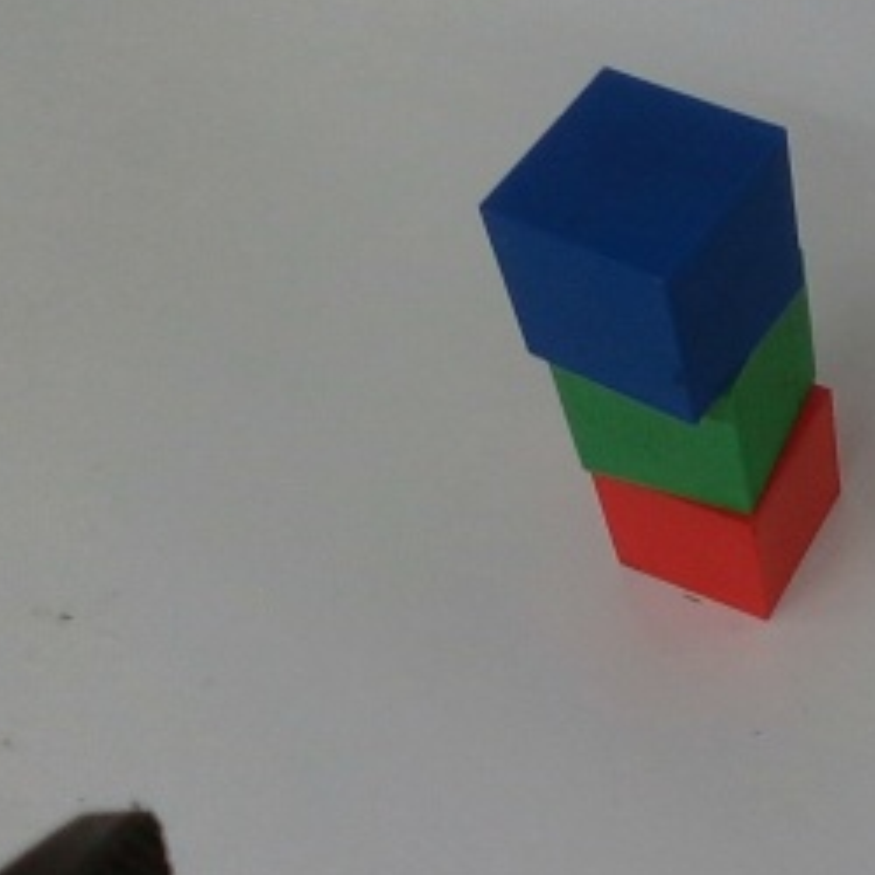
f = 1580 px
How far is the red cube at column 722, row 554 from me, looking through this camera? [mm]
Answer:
425
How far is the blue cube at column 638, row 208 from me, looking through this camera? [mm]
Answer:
348
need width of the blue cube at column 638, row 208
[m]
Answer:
0.073
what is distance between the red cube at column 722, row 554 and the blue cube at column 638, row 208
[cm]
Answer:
11.2
